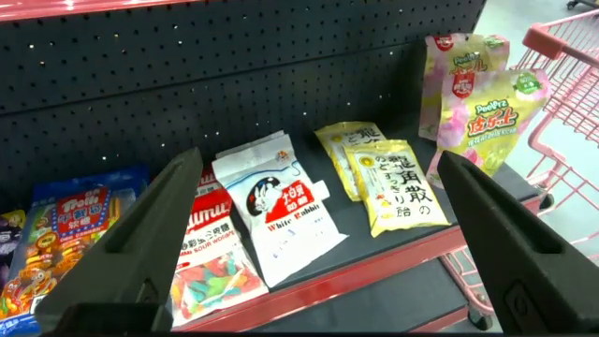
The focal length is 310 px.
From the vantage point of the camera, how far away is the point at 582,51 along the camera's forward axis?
472mm

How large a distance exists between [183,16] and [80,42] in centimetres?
13.6

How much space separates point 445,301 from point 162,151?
780 millimetres

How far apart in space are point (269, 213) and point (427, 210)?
25.8 cm

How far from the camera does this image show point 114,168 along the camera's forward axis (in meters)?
0.53

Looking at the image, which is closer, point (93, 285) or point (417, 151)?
point (93, 285)

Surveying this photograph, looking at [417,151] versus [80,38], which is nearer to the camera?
[80,38]

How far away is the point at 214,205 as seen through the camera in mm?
458

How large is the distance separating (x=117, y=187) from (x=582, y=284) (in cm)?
56.4

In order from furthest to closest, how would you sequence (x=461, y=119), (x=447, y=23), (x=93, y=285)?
(x=447, y=23) > (x=461, y=119) > (x=93, y=285)

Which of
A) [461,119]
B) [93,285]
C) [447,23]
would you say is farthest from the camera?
[447,23]

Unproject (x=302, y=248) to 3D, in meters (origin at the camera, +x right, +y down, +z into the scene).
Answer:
(0.005, 0.110, 0.451)

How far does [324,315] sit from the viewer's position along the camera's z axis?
0.78m

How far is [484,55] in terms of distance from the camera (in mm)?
571

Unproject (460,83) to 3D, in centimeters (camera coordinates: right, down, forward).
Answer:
(24.1, -13.6, 45.8)

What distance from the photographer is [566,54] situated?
1.601ft

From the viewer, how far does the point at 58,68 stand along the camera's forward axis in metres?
0.40

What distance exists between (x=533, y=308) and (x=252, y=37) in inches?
18.80

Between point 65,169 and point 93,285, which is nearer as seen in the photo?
point 93,285

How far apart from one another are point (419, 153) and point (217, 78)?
1.309 feet

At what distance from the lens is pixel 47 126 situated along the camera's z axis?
1.454 feet

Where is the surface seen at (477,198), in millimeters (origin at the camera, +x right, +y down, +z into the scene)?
(59, 8, 101)

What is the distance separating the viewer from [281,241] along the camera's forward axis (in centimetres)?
44.8
